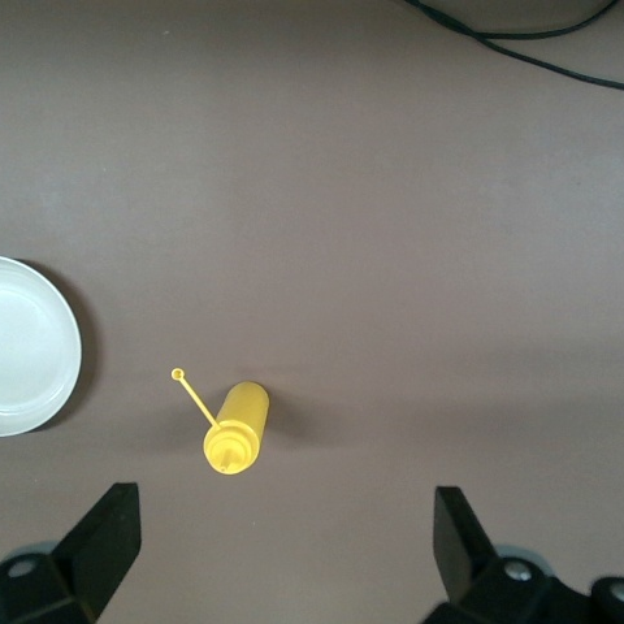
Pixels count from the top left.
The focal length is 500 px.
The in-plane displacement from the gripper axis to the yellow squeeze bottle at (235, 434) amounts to 6 centimetres left and 7 centimetres down.
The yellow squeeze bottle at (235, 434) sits 27 centimetres from the gripper's fingertips.
